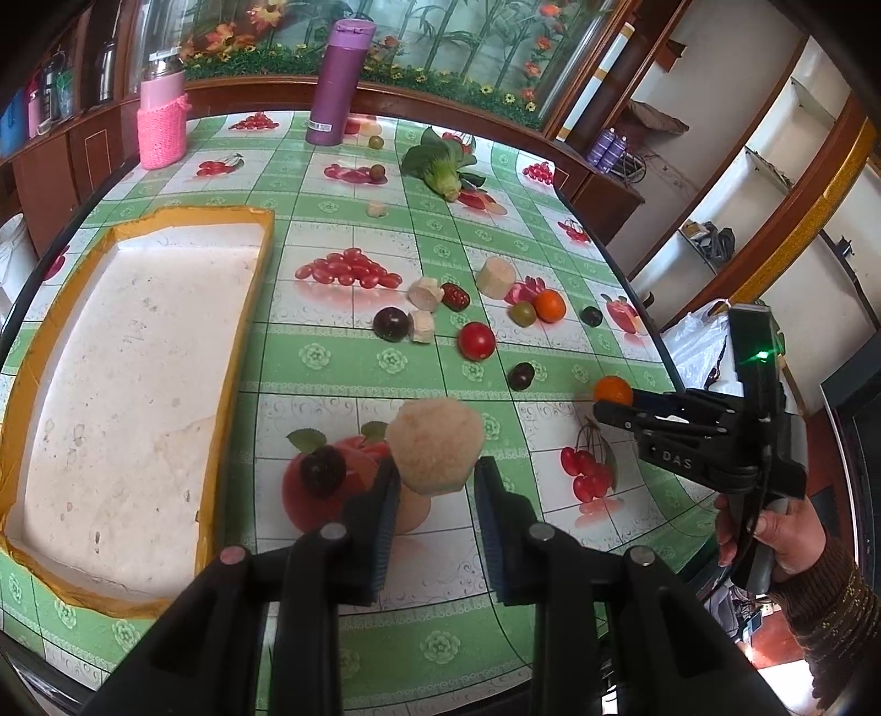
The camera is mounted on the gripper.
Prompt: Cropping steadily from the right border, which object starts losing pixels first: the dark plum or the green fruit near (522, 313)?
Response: The green fruit

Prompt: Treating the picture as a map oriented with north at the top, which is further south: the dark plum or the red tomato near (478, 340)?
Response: The dark plum

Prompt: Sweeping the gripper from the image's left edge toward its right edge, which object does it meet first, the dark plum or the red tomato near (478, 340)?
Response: The dark plum

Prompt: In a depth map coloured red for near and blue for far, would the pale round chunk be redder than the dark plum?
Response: Yes

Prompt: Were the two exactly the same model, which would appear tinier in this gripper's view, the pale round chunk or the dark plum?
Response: The dark plum

